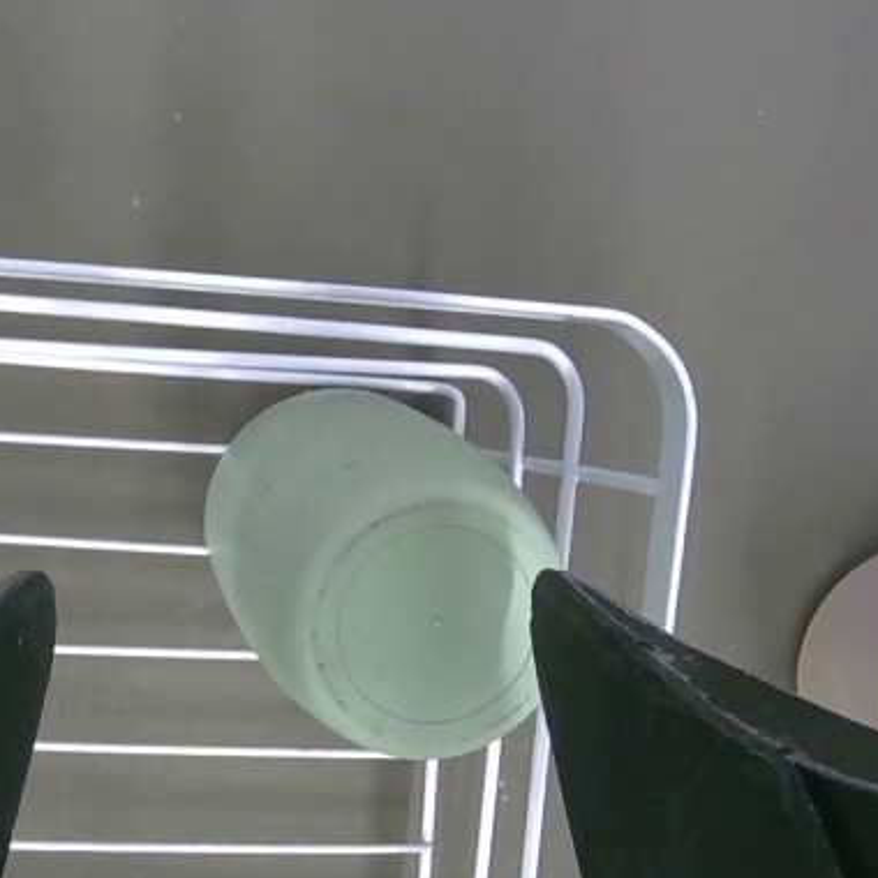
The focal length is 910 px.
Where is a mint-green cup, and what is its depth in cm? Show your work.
Location: (377, 553)
Endpoints: (277, 681), (492, 465)
Size in the image = sqrt((492 - 277)^2 + (681 - 465)^2) = 305 px
Physical size: about 5.7 cm
Distance from the camera = focal length * physical size / size in the image = 910 * 5.7 / 305 = 17.0 cm
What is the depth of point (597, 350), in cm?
28.1
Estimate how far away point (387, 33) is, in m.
0.267
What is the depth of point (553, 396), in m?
0.283
